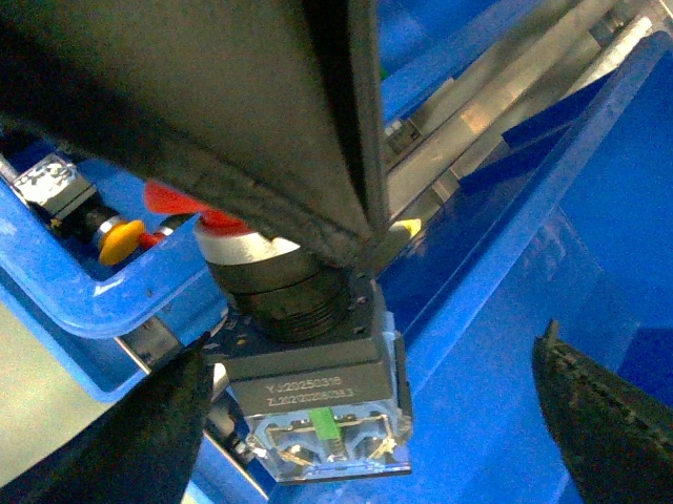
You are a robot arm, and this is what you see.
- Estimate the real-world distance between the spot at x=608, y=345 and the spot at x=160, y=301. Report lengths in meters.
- Approximately 0.533 m
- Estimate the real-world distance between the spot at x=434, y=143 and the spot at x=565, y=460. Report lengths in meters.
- Approximately 0.409 m
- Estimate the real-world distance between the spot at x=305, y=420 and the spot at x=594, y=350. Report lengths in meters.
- Approximately 0.495 m
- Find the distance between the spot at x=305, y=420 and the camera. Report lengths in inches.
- Approximately 4.3 in
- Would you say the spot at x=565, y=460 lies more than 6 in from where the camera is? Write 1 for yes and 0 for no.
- 0
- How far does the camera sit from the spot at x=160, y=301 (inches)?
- Approximately 6.0 in
